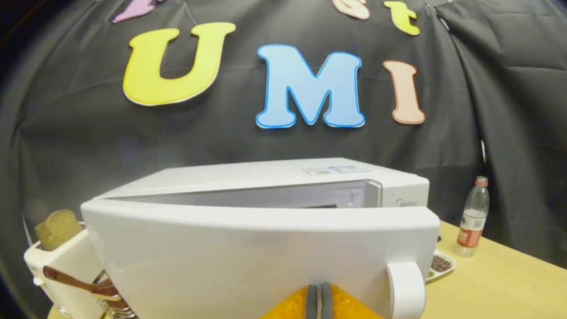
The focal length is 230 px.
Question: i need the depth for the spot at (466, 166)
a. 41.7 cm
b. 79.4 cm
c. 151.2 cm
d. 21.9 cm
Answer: b

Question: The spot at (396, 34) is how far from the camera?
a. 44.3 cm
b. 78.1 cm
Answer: b

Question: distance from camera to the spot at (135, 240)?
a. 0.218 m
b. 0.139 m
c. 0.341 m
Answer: b

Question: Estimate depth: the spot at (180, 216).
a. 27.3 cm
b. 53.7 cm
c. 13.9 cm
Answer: c

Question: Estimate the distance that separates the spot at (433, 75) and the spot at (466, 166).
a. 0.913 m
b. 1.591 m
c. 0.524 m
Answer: c

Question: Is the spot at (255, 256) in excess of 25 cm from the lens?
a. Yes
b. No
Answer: b

